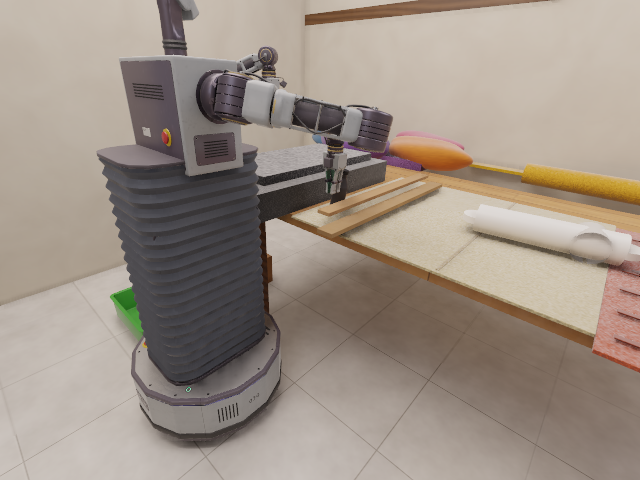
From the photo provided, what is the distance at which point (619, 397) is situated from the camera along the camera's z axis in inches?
58.95

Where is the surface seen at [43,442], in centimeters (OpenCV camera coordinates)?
(-104.0, 76.1, 122.9)

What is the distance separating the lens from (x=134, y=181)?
855 millimetres

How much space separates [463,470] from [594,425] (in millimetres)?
654

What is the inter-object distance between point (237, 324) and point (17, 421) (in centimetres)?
97.5

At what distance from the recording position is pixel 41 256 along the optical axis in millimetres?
2006

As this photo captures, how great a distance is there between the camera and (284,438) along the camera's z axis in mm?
1274

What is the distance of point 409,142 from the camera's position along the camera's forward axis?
2.177m

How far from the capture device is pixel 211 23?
2318 millimetres

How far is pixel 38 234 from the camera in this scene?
6.432 ft

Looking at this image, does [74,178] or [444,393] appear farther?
[74,178]

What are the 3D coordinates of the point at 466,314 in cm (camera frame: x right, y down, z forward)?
(89.9, 45.7, 200.6)

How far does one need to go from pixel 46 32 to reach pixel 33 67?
0.195m

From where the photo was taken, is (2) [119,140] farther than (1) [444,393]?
Yes

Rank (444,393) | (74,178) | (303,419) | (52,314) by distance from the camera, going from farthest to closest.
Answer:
(74,178)
(52,314)
(444,393)
(303,419)

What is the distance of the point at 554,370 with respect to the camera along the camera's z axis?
5.343 ft

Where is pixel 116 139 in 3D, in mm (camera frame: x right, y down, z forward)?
(-1312, -648, 2107)

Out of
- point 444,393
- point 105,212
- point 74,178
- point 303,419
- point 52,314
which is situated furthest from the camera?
point 105,212

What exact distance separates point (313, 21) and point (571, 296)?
2.925m

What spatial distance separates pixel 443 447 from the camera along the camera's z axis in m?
1.263

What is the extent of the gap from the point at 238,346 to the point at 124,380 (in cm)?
63.8

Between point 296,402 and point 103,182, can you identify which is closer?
point 296,402

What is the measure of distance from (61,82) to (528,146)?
2791 millimetres
